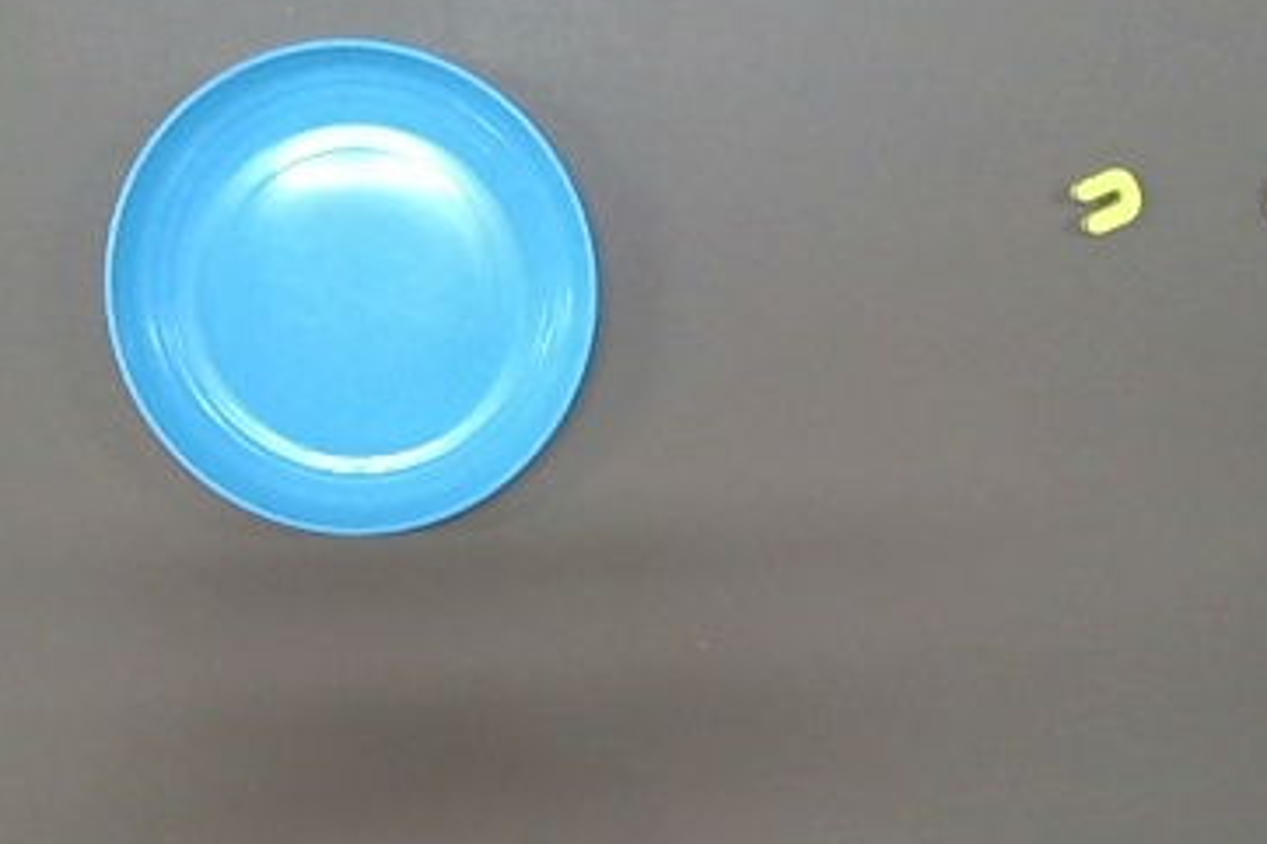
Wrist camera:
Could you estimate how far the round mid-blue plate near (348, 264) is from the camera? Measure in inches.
22.2 in
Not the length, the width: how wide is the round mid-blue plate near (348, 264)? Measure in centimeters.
19.5 cm
